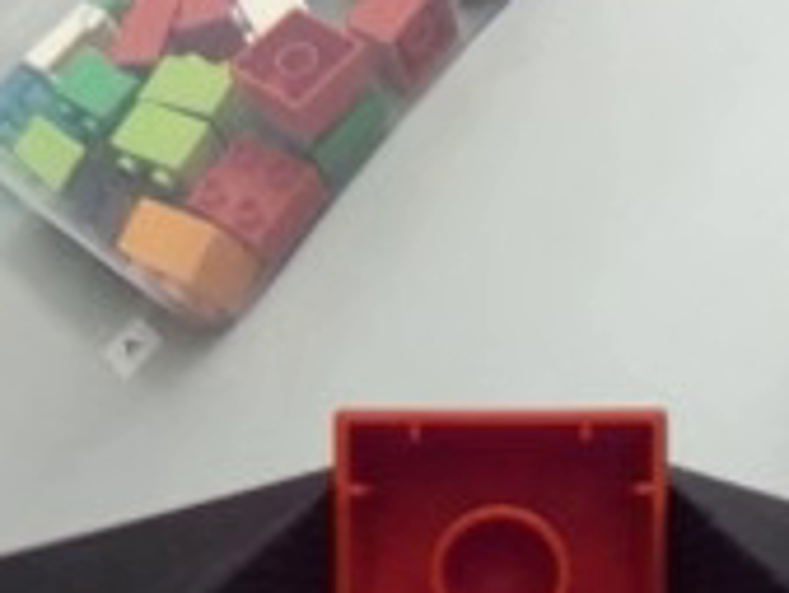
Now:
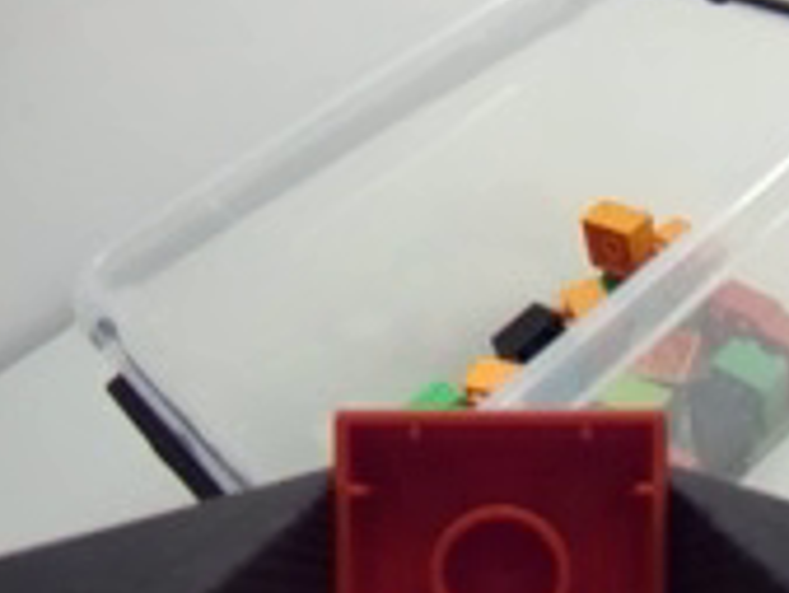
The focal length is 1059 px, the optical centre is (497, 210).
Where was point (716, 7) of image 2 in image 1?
out of view
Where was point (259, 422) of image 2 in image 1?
out of view
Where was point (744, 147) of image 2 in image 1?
out of view
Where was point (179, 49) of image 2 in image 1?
out of view
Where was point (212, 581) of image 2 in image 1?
on the gripper
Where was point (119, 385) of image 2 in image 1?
out of view
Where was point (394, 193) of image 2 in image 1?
out of view
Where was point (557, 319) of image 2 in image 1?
out of view
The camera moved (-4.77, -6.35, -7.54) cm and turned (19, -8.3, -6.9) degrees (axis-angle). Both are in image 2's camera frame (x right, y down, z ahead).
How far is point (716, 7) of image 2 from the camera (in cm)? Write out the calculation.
In image 1: out of view, so can't triangulate
Depth by eye ≈ 43.3 cm
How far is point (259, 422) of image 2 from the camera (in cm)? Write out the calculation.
In image 1: out of view, so can't triangulate
Depth by eye ≈ 43.9 cm
